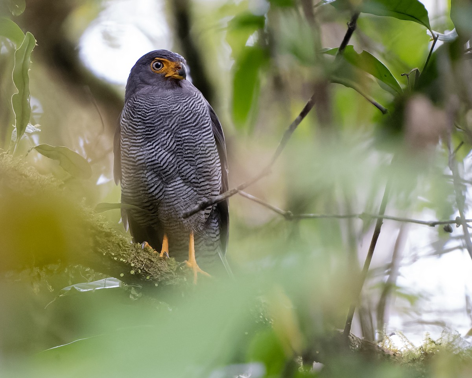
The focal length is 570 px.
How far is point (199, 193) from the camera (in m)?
0.992
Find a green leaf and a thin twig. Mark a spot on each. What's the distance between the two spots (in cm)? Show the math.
Green leaf: at (23, 84), depth ≈ 69.5 cm
Thin twig: at (356, 215), depth ≈ 66.2 cm
Offset across the image ≈ 43.3 cm
Depth offset = 69.5 - 66.2 = 3.3 cm
Total distance = √(offset across the image² + depth offset²) = √(43.3² + 3.3²) = 43.4 cm
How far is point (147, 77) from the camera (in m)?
1.011
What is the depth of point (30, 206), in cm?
63.5
